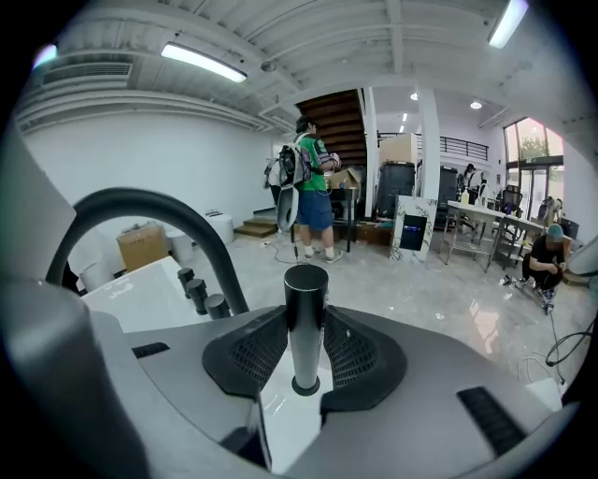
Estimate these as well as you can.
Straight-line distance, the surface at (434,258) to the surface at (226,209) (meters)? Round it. 3.97 m
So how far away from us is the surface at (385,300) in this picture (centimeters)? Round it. 106 cm
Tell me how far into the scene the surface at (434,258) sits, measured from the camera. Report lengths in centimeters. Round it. 156 cm
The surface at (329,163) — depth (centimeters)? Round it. 121 cm
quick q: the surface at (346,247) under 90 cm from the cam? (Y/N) N
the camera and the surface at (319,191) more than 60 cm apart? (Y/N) Y
